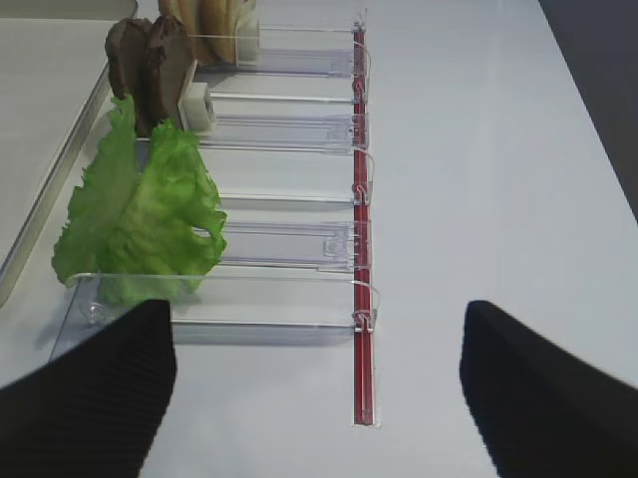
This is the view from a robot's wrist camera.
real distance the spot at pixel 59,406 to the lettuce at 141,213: 8.9 inches
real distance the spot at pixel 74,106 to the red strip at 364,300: 12.0 inches
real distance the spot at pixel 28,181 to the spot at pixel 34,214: 1.6 inches
